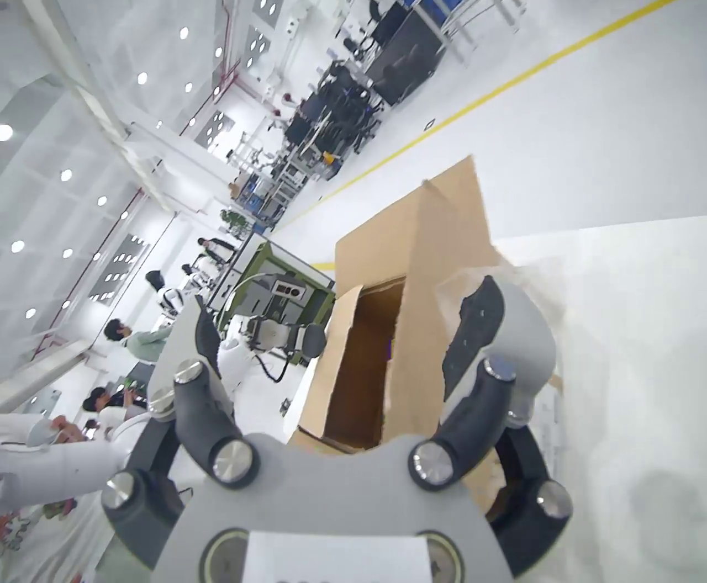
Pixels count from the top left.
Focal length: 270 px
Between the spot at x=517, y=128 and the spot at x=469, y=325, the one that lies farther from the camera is the spot at x=517, y=128.
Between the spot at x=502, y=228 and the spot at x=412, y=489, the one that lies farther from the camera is the spot at x=502, y=228.
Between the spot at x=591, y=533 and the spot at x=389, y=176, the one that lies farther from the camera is the spot at x=389, y=176.
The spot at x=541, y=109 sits 4.6 feet from the camera.
